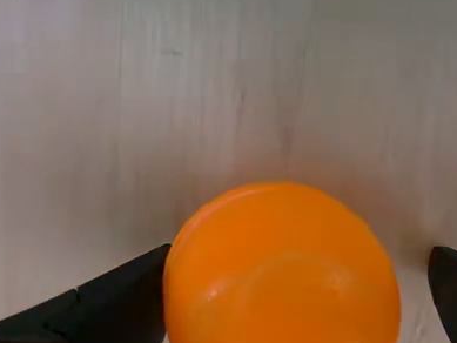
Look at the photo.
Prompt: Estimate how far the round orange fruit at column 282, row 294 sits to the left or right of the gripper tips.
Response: Left 0.7cm.

